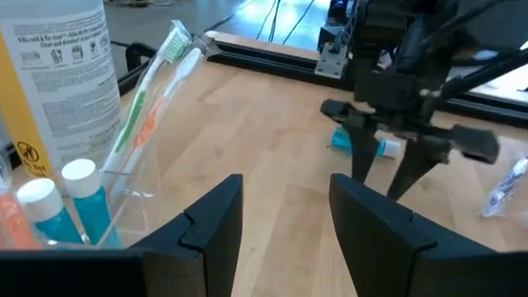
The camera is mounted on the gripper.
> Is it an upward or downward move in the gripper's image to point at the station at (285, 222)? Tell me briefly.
Down in the wrist-cam view.
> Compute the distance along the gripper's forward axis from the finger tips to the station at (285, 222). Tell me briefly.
171 millimeters more.
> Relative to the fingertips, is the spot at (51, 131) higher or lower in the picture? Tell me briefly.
In the picture, the spot at (51, 131) appears higher than the fingertips.
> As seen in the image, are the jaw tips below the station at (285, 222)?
No.
